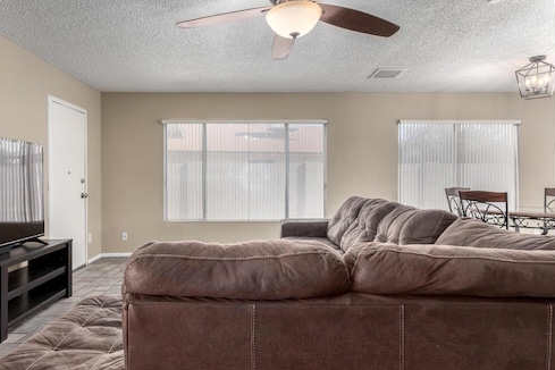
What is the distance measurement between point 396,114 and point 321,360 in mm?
4592

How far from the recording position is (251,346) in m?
0.89

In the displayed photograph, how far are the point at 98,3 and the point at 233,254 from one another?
7.51 ft

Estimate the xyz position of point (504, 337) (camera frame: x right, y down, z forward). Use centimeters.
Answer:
(62, 42, 96)

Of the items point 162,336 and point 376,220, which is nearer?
point 162,336

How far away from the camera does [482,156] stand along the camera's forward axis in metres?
4.98

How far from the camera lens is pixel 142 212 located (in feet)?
15.1

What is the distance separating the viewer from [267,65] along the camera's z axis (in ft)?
11.8

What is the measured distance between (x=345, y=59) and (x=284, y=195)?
209 centimetres

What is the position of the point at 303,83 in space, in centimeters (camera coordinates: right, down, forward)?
(33, -136, 433)

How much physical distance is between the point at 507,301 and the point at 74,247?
4264 millimetres

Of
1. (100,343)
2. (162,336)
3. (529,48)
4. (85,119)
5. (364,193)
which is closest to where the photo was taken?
(162,336)

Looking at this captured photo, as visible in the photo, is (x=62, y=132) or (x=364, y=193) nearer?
(x=62, y=132)

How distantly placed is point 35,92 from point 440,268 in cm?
385

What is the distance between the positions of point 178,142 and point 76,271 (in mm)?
2139

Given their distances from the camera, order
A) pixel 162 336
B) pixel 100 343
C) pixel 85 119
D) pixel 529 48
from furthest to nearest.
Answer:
pixel 85 119 > pixel 529 48 > pixel 100 343 > pixel 162 336

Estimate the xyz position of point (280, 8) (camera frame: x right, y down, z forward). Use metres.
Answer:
(0.01, -0.93, 1.70)

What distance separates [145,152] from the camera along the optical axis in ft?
15.0

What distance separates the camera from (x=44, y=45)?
2881 millimetres

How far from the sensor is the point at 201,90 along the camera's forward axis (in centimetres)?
450

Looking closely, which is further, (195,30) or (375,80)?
(375,80)

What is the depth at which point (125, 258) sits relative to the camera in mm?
4492

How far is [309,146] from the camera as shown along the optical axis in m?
4.85
